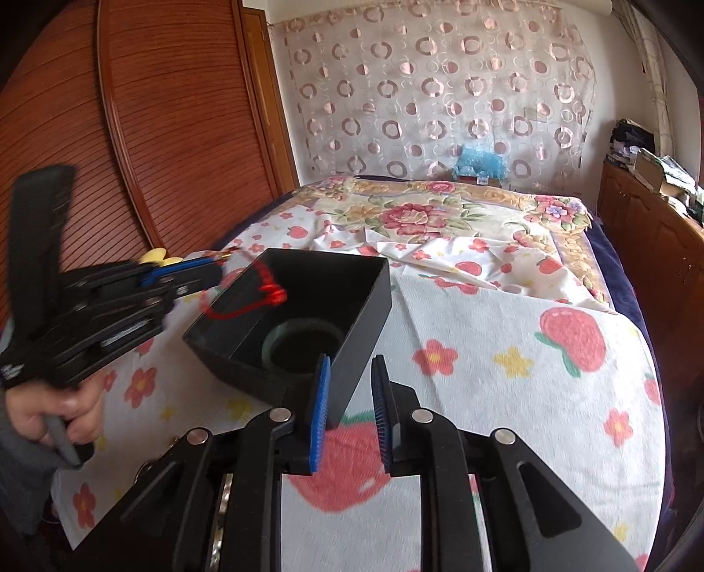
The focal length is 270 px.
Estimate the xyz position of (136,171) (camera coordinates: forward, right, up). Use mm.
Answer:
(611, -708, 413)

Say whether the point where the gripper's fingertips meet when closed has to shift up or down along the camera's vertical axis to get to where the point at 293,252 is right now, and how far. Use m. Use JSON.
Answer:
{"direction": "up", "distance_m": 0.077}

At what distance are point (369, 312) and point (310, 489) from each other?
128mm

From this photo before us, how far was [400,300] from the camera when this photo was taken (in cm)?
25.8

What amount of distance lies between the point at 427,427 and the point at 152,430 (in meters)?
0.246

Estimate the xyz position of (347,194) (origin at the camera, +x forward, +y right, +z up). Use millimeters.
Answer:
(1240, -16, 491)

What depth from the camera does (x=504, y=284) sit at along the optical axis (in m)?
0.617

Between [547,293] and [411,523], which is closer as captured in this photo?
[411,523]

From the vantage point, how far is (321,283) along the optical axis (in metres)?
0.248

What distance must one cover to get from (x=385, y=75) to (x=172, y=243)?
171.8cm

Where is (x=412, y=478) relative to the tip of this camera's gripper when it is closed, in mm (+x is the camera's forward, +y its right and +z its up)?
(7, 37, -75)

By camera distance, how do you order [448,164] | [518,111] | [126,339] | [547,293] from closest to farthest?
1. [126,339]
2. [547,293]
3. [518,111]
4. [448,164]

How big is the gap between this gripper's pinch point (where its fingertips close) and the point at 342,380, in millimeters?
40

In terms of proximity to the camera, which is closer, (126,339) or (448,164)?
(126,339)

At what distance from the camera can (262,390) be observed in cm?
16.8

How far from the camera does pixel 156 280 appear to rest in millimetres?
141

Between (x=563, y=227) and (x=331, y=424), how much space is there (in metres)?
1.139

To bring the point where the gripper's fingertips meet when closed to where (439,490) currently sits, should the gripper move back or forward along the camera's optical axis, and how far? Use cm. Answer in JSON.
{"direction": "back", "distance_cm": 8.3}

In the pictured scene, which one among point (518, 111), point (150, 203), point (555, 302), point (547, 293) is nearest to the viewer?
point (555, 302)

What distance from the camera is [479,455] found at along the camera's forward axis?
0.207 feet

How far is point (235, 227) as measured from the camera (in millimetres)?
1064

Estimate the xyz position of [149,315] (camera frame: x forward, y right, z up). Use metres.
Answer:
(0.114, -0.106, -0.010)

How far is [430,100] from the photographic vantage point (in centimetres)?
144.0

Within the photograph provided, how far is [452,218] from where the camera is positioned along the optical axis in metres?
0.961

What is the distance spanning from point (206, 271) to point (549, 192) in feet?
6.764

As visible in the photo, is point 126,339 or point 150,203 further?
point 150,203

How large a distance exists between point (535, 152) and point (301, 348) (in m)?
1.986
